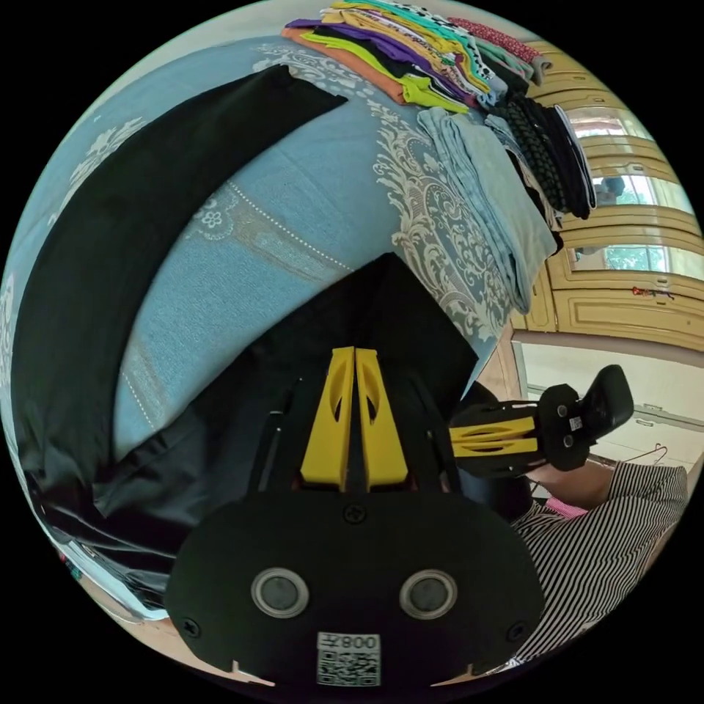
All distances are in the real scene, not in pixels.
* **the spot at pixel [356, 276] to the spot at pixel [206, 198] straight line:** 0.213 meters
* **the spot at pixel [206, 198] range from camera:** 0.157 meters
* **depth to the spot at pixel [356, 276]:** 0.248 meters
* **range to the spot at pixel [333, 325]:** 0.245 meters
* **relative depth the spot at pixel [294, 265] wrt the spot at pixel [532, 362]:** -1.532 meters
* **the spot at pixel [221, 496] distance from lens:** 0.192 meters
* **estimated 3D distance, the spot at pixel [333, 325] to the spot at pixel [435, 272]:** 0.198 meters
